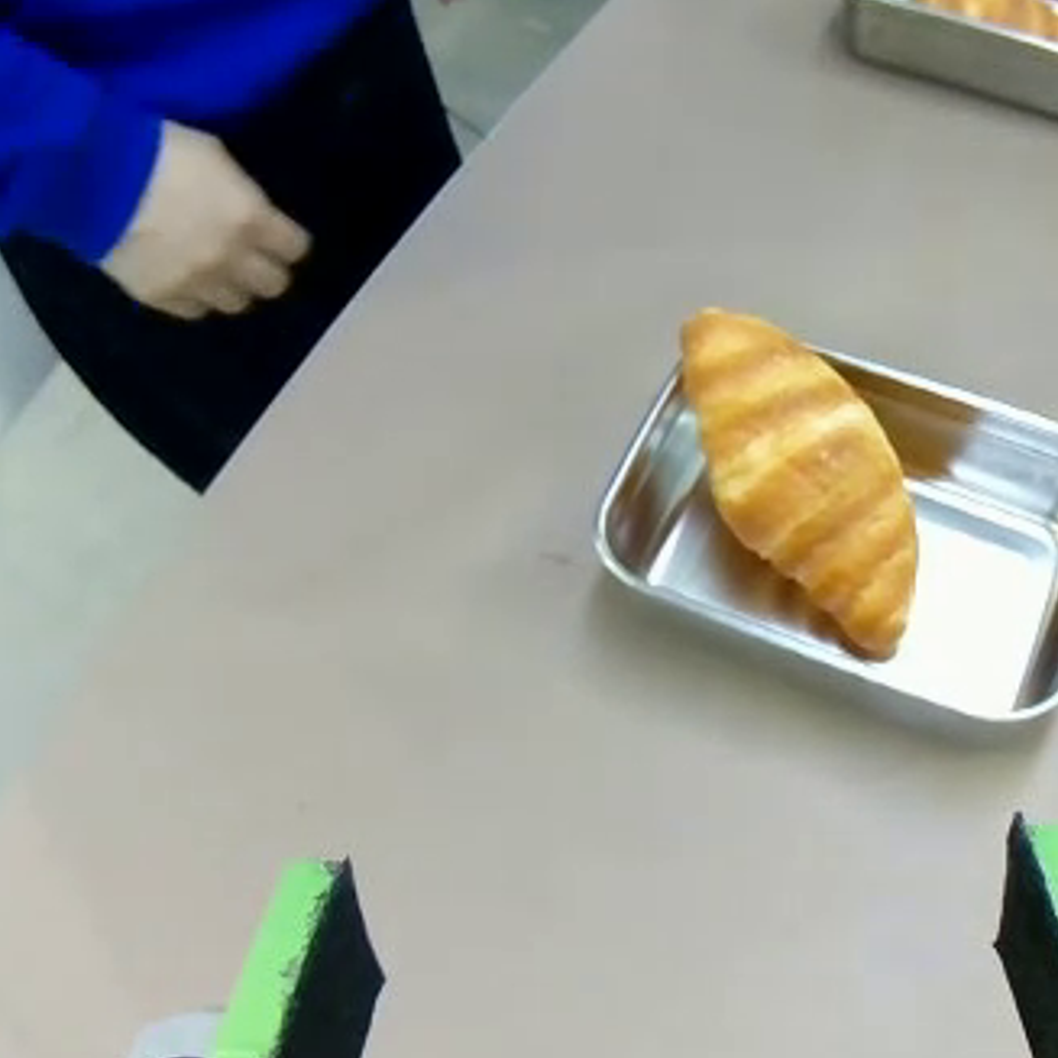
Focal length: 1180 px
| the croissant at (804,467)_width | 67 mm. |
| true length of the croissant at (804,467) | 125 mm. |
